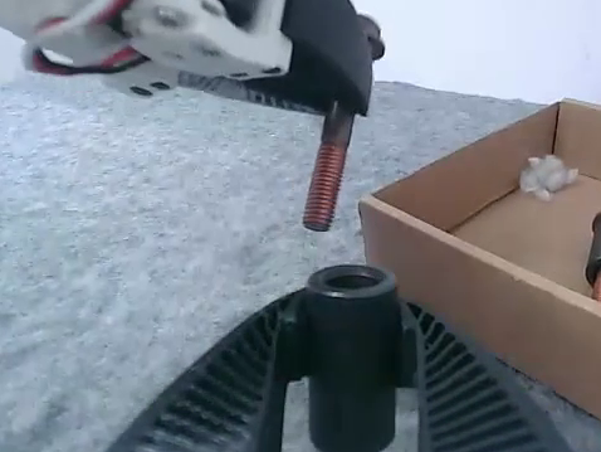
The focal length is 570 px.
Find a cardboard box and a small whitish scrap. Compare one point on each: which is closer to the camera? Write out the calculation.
Cardboard box: pixel (488, 254), depth ≈ 18.0 cm
Small whitish scrap: pixel (546, 175), depth ≈ 28.7 cm
Depths: 18.0 < 28.7
Answer: cardboard box
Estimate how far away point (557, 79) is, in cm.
40.3
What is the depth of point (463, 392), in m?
0.093
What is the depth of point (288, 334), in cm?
11.2
